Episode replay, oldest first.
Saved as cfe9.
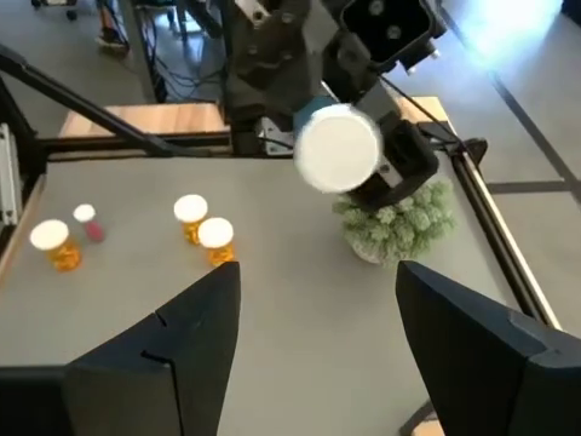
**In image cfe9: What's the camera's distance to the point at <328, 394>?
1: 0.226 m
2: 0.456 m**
2

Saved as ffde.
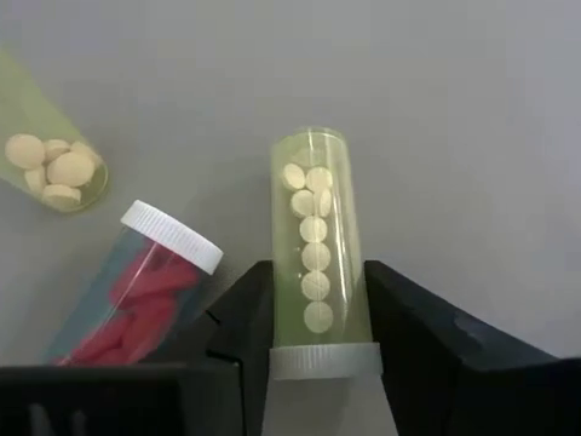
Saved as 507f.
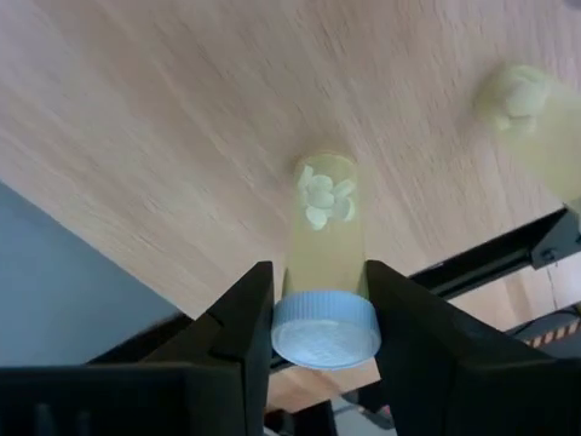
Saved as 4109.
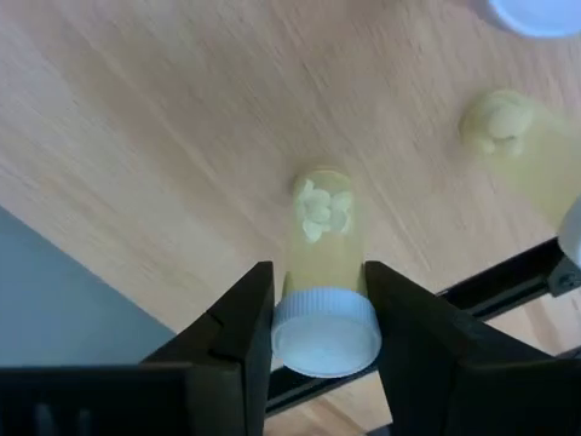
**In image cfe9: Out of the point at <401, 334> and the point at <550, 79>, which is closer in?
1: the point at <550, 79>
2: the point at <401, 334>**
2

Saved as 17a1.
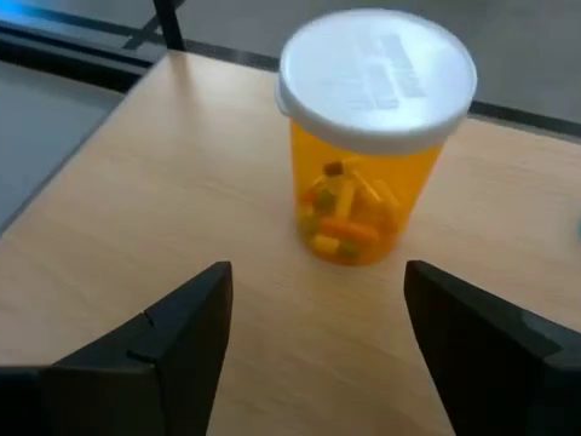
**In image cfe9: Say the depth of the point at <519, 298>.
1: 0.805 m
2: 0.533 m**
2

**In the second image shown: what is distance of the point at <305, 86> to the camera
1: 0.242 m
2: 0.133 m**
2

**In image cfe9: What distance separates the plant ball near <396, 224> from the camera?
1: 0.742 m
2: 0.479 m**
2

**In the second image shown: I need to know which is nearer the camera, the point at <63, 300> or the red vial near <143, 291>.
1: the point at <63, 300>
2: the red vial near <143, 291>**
2

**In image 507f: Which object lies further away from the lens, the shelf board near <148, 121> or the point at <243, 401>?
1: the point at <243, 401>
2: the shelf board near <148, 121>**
2

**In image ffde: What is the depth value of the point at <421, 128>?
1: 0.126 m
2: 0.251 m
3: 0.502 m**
1

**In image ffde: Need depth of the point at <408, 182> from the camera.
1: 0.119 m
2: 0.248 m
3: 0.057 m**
1

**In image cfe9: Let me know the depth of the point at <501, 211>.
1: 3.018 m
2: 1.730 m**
2

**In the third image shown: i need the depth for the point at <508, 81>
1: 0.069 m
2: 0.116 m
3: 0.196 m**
2

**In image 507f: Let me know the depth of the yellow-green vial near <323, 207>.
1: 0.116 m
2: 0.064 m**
1

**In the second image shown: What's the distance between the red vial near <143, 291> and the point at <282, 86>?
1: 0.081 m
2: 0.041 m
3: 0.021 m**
1

